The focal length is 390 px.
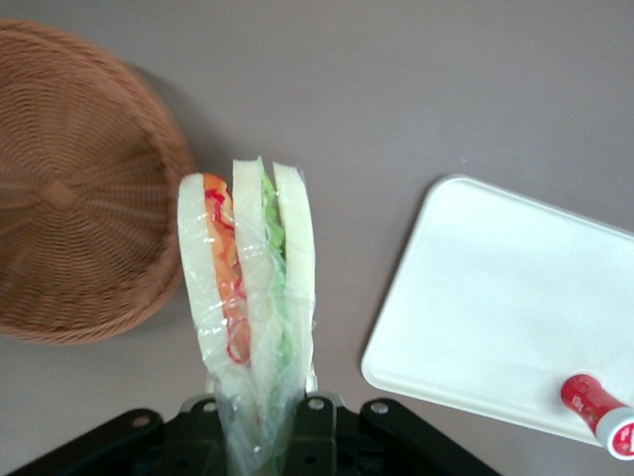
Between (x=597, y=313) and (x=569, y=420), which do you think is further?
(x=569, y=420)

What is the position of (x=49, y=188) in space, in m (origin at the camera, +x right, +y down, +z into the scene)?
(-0.272, -0.054, 0.383)

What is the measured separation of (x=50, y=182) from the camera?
0.38 m

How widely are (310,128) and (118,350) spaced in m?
0.34

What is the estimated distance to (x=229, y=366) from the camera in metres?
0.12

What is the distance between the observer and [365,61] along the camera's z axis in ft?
1.24

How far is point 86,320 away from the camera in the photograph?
38.9cm

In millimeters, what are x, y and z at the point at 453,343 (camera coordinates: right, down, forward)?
(160, 121, 460)

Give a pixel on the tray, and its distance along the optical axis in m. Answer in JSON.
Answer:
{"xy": [495, 288], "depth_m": 0.443}

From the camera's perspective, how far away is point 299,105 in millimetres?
386

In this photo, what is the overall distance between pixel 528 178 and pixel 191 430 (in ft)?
1.39

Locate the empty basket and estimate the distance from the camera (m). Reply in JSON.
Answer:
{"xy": [69, 188], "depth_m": 0.383}

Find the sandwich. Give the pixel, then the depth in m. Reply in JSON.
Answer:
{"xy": [248, 278], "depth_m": 0.135}

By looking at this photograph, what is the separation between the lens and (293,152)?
39.8 centimetres

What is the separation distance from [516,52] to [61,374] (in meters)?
0.62

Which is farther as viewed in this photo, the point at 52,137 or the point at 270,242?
the point at 52,137

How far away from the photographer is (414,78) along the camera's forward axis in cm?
38.3

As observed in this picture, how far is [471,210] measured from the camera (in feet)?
1.37

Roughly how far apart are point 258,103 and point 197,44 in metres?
0.08

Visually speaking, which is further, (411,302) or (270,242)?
(411,302)
